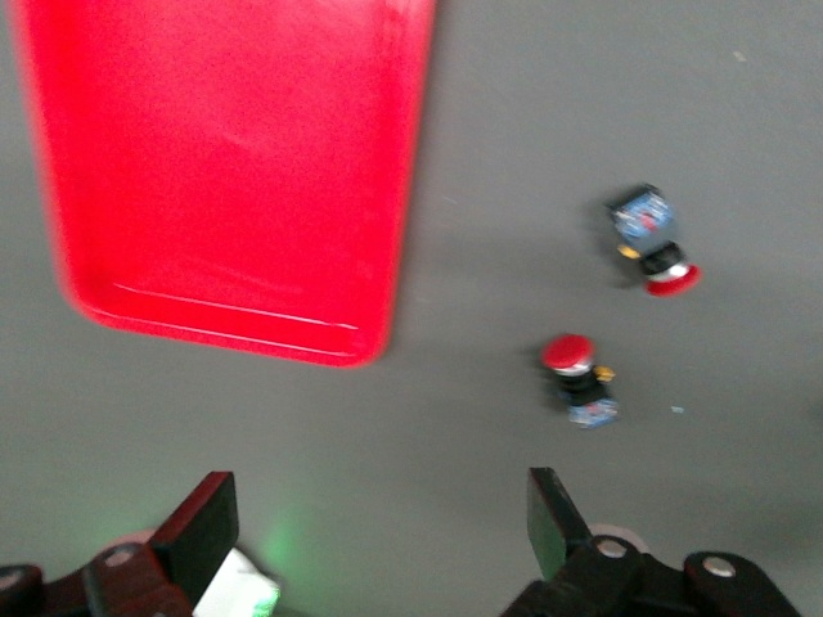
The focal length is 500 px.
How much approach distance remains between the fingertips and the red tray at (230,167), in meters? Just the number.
0.231

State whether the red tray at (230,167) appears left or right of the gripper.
left

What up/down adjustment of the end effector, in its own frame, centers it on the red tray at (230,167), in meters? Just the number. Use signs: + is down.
-0.155

